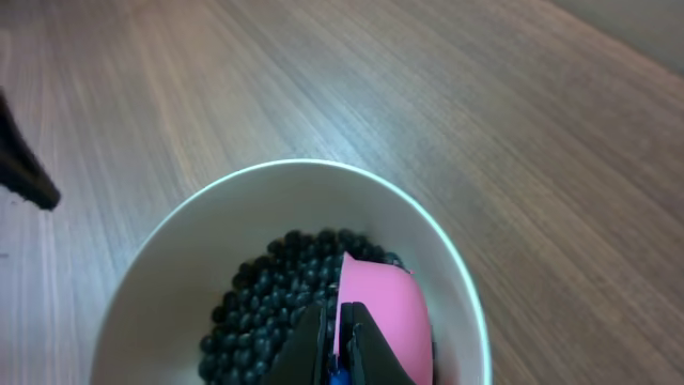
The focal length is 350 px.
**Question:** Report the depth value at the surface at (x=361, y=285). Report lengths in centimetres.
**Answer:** I'd estimate 11.0 cm.

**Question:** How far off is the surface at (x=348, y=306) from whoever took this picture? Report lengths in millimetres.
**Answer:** The camera is 88 mm from the surface at (x=348, y=306).

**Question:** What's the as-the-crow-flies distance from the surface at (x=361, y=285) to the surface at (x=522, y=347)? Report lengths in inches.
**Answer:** That's roughly 6.0 in.

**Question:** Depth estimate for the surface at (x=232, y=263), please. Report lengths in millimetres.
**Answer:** Approximately 214 mm.

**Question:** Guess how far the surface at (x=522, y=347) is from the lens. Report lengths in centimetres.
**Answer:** Roughly 20.5 cm.

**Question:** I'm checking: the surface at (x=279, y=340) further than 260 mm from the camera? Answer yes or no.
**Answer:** No

